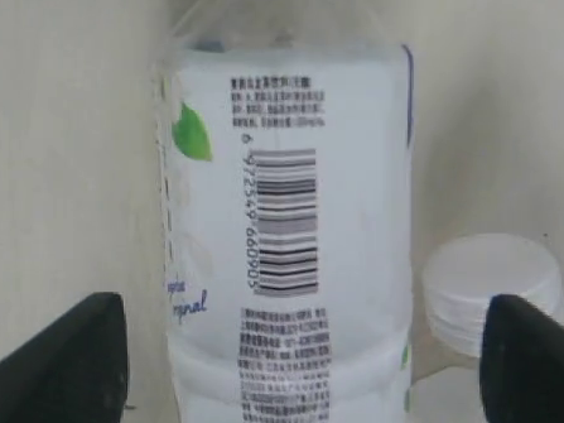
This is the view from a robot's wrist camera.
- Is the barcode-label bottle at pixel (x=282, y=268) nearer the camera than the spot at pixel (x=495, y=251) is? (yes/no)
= yes
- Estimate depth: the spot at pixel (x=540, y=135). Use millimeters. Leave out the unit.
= 225
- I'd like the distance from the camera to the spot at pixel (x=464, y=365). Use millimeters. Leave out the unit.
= 233
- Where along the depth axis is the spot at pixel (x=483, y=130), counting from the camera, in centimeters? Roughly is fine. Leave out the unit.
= 22
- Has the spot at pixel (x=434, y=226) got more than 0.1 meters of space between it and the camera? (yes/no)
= yes
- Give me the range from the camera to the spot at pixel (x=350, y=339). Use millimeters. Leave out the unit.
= 139
